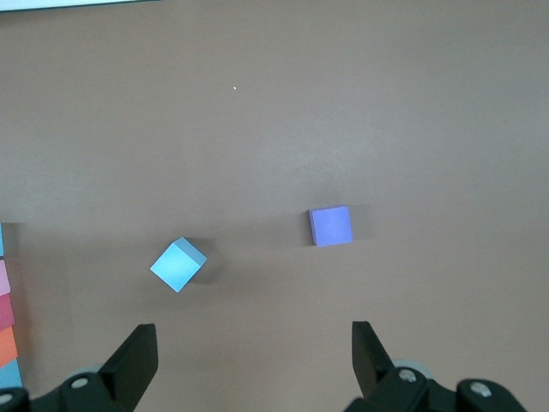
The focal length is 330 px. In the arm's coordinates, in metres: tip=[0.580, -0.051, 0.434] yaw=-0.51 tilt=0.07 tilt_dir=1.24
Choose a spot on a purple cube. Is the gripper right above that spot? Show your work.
Purple cube: at (330, 222)
Where the gripper would land: (271, 230)
Error right in the image: about 0.096 m
Error up in the image: about 0.018 m
Image right, in the arm's axes = (cos(yaw), sin(yaw)) = (cos(-0.51), sin(-0.51)) = (0.873, -0.488)
Image up, in the arm's axes = (-sin(yaw), cos(yaw)) = (0.488, 0.873)
Move = error right * image right + error up * image up = 0.096 * (0.873, -0.488) + 0.018 * (0.488, 0.873) = (0.093, -0.031) m
Goal = tip + move = (0.580, -0.051) + (0.093, -0.031) = (0.673, -0.082) m
Length of the move = sqrt(0.093^2 + (-0.031)^2) = 0.098 m
Lined up (within 0.02 m)? 0.098 >= 0.02, so no
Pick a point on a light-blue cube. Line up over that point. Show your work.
Light-blue cube: at (182, 261)
Where the gripper would land: (271, 230)
Error right in the image: about -0.146 m
Error up in the image: about -0.044 m
Image right, in the arm's axes = (cos(yaw), sin(yaw)) = (cos(-0.51), sin(-0.51)) = (0.873, -0.488)
Image up, in the arm's axes = (-sin(yaw), cos(yaw)) = (0.488, 0.873)
Move = error right * image right + error up * image up = -0.146 * (0.873, -0.488) + (-0.044) * (0.488, 0.873) = (-0.149, 0.033) m
Goal = tip + move = (0.580, -0.051) + (-0.149, 0.033) = (0.431, -0.018) m
Length of the move = sqrt((-0.149)^2 + 0.033^2) = 0.153 m
Lined up already (within 0.02 m)? 0.153 >= 0.02, so no
